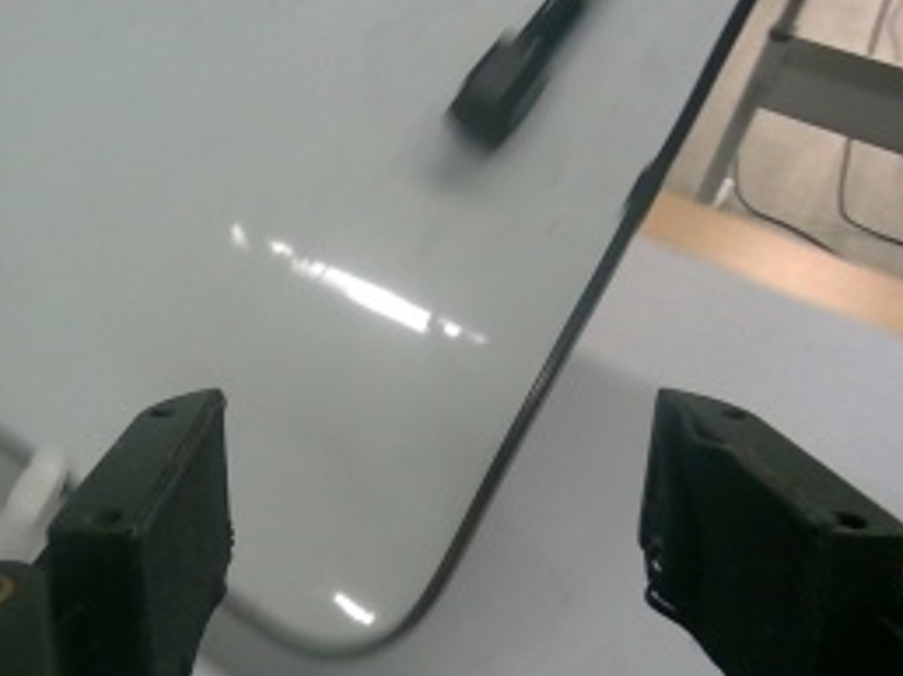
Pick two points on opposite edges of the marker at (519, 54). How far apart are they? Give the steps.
Actual size ≈ 1.5 cm
Endpoints: (499, 39), (543, 73)
Size in the image = sqrt((543 - 499)^2 + (73 - 39)^2) = 56 px
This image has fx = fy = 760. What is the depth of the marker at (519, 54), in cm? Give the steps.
Distance from the camera = focal length * actual size / size in the image = 760 * 1.5 / 56 = 20.4 cm
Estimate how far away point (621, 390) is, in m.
0.32
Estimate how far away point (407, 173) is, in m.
0.21
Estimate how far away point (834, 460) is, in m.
0.31
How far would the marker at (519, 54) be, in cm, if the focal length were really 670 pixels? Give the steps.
Distance from the camera = focal length * actual size / size in the image = 670 * 1.5 / 56 = 17.9 cm
